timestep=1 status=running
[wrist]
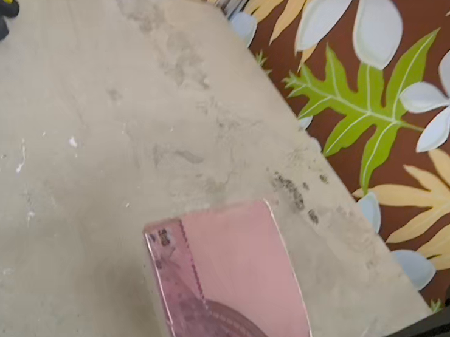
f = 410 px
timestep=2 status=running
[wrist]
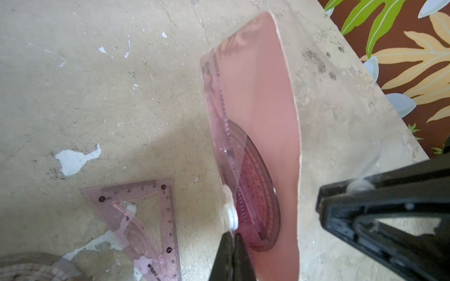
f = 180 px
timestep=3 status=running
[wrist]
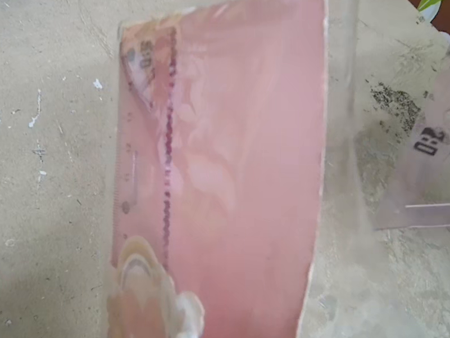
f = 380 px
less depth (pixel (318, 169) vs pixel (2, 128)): pixel (318, 169)
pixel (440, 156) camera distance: 36 centimeters
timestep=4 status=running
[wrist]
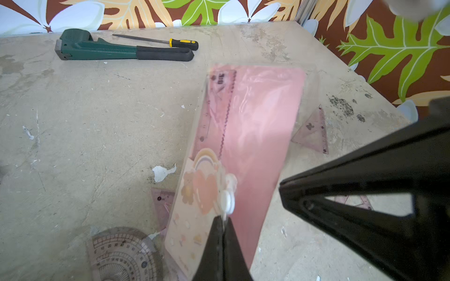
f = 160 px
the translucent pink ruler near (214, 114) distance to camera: 12 centimeters
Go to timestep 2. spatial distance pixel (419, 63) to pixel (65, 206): 65 centimeters
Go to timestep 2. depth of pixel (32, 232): 13 centimeters
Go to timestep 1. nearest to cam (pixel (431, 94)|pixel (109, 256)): pixel (109, 256)
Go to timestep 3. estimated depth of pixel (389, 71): 40 centimeters
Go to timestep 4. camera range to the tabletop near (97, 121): 22 centimeters
